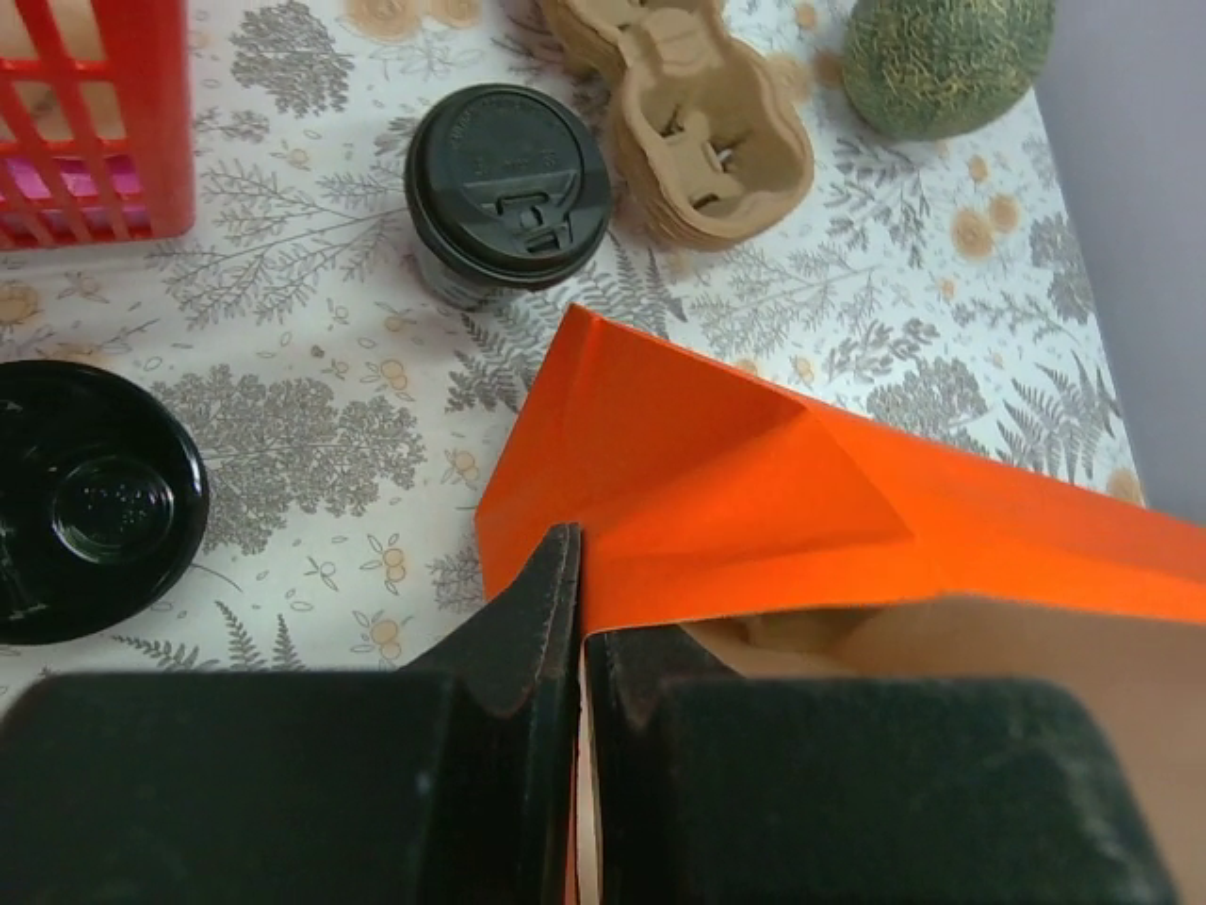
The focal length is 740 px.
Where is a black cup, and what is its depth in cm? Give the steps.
Pixel: (509, 183)
Endpoints: (470, 87), (536, 290)
Size in pixels = √((536 - 470)² + (290 - 87)²) = 213 px
Real size ≈ 8.6 cm
Depth = focal length · real size / size in pixels = 740 · 8.6 / 213 = 29.9 cm
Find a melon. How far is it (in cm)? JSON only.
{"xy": [931, 66], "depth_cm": 42.6}
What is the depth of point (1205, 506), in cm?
58.5
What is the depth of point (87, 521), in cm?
30.7
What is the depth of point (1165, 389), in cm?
58.7
